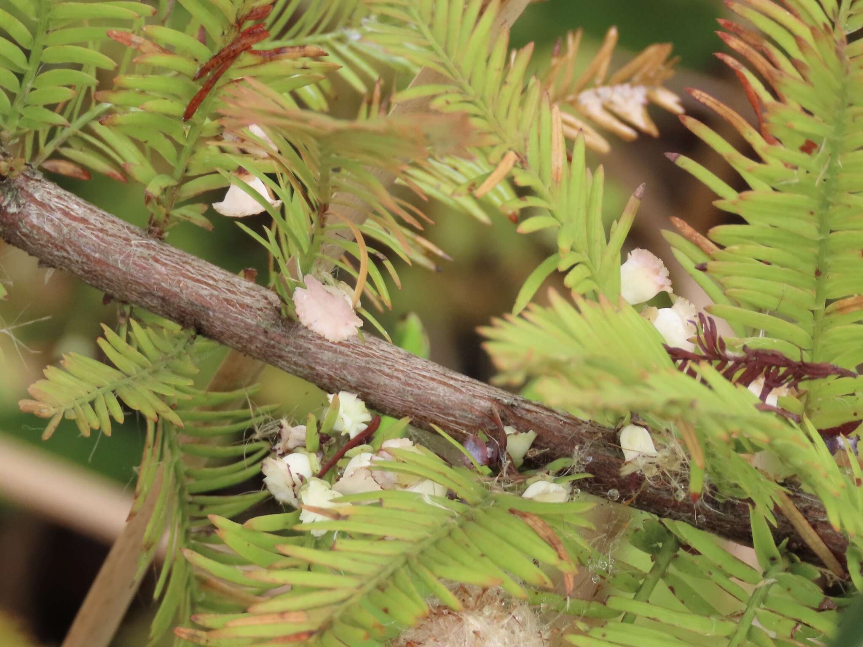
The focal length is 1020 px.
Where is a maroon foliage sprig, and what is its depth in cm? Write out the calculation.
Position in the image: (750, 363)
Endpoints: (666, 346), (855, 375)
Apparent span = √((855 - 666)² + (375 - 346)²) = 191 px
Real span ≈ 2.7 cm
Distance = focal length · real span / apparent span = 1020 · 2.7 / 191 = 14.4 cm
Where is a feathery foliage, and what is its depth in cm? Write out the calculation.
Position in the image: (114, 385)
Endpoints: (26, 410), (190, 352)
Apparent span = √((190 - 26)² + (410 - 352)²) = 174 px
Real span ≈ 2.8 cm
Distance = focal length · real span / apparent span = 1020 · 2.8 / 174 = 16.4 cm
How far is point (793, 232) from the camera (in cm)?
14.3
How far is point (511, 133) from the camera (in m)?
0.16
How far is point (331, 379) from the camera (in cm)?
16.6
